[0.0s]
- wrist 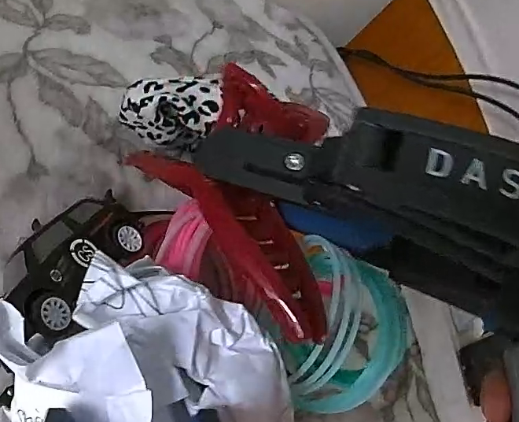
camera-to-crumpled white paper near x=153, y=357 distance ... 0.11 m
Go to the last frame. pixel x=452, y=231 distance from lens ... 0.10 m
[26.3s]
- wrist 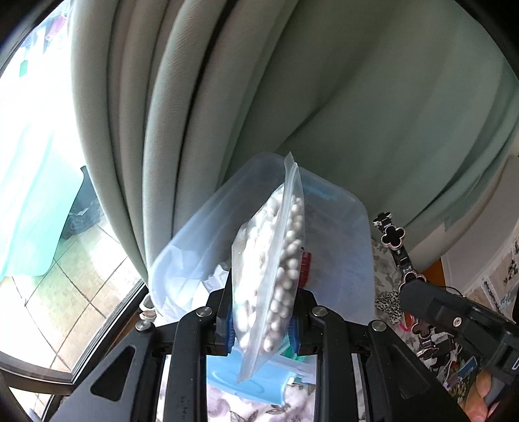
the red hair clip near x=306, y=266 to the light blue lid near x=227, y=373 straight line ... 0.20 m
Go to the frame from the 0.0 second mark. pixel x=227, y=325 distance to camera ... 0.13 m
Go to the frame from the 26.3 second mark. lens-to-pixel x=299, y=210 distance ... 0.09 m
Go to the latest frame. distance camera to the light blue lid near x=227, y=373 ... 0.13 m
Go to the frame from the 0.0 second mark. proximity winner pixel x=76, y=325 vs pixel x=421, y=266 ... Pixel x=76, y=325
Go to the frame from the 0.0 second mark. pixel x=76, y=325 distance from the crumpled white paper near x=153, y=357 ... 0.03 m
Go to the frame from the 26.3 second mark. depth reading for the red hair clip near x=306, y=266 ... 0.30 m
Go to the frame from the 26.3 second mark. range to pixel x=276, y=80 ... 0.29 m
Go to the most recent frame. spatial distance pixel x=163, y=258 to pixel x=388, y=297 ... 0.47 m
